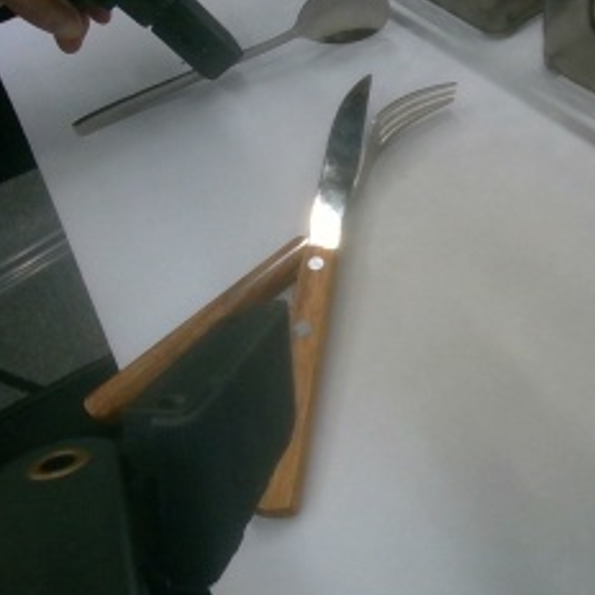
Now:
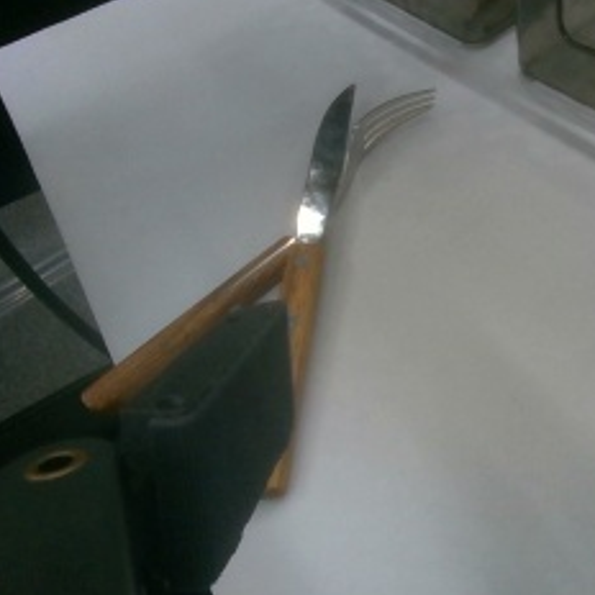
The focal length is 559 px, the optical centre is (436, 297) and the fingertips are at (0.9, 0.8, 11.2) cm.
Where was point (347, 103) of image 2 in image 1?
[363, 95]
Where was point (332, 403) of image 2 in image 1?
[345, 414]
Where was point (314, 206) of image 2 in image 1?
[328, 204]
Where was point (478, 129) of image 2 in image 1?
[500, 126]
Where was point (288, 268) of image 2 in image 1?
[301, 271]
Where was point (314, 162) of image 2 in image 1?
[328, 158]
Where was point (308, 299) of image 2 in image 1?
[322, 305]
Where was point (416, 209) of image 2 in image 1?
[435, 210]
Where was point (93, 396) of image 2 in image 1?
[96, 403]
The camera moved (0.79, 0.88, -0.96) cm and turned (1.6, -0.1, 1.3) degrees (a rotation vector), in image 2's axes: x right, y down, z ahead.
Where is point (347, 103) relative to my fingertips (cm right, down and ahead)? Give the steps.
In image 1: (363, 95)
Lens distortion: small
With the camera's turn undone = (363, 95) rotated by (-1.6, 0.1, -1.3) degrees = (360, 114)
Disparity in x = 360 - 347 = 13 px
Pixels from centre = 360 - 436 = -76 px
Depth = (focal length * move right - pixels from centre * move ahead) / disparity = (559 * 0.79 - (-76) * (-0.96)) / 13 = (441.61 - 72.96) / 13 = 368.65 / 13 = 28.4 cm
Right of the camera = (x - centre x) * depth / focal length = (347 - 436) * 28.4 / 559 = -4.5 cm
Down from the camera = (y - centre y) * depth / focal length = (103 - 297) * 28.4 / 559 = -9.9 cm
From the fingertips = (right, down, depth) - fingertips = (-4.5, -9.9, 28.4) - (0.9, 0.8, 11.2) = (-5.4, -10.7, 17.2) cm
Is that point where the fingertips would close? no
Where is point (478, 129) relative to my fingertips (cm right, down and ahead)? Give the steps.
In image 1: (500, 126)
Lens distortion: small
With the camera's turn undone = (500, 126) rotated by (-1.6, 0.1, -1.3) degrees = (497, 141)
Disparity in x = 497 - 478 = 19 px
Pixels from centre = 497 - 436 = 61 px
Depth = (focal length * move right - pixels from centre * move ahead) / disparity = (559 * 0.79 - 61 * (-0.96)) / 19 = (441.61 - (-58.56)) / 19 = 500.17 / 19 = 26.3 cm
Right of the camera = (x - centre x) * depth / focal length = (478 - 436) * 26.3 / 559 = 2.0 cm
Down from the camera = (y - centre y) * depth / focal length = (129 - 297) * 26.3 / 559 = -7.9 cm
From the fingertips = (right, down, depth) - fingertips = (2.0, -7.9, 26.3) - (0.9, 0.8, 11.2) = (1.1, -8.7, 15.1) cm
Is that point where the fingertips would close? no
